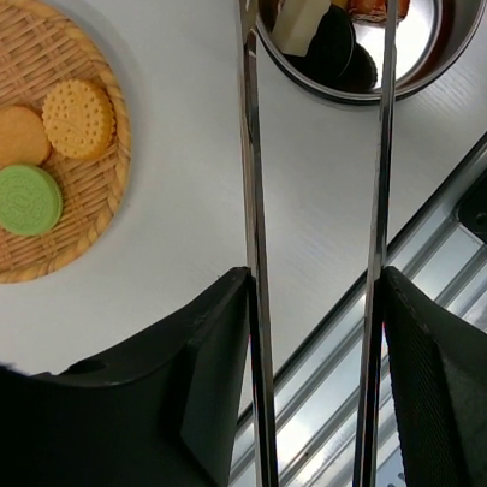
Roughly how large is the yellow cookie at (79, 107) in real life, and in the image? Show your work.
Actual span ≈ 4.6 cm
Opposite edges: (79, 78), (79, 159)
Span in pixels = 159 - 78 = 81 px
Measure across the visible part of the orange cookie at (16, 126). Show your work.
Actual span ≈ 3.6 cm
Opposite edges: (16, 104), (18, 163)
Span in pixels = sqrt((18 - 16)^2 + (163 - 104)^2) = 59 px
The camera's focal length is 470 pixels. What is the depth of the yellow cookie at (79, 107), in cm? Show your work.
Distance = focal length * actual span / span in pixels = 470 * 4.6 / 81 = 26.7 cm
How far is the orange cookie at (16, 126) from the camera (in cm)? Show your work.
Distance = focal length * actual span / span in pixels = 470 * 3.6 / 59 = 28.7 cm
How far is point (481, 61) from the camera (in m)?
0.289
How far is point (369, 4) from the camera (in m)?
0.266
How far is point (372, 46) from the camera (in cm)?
28.2
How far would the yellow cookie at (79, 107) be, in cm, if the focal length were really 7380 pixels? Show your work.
Distance = focal length * actual span / span in pixels = 7380 * 4.6 / 81 = 419.1 cm
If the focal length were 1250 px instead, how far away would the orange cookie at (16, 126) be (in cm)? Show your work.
Distance = focal length * actual span / span in pixels = 1250 * 3.6 / 59 = 76.3 cm
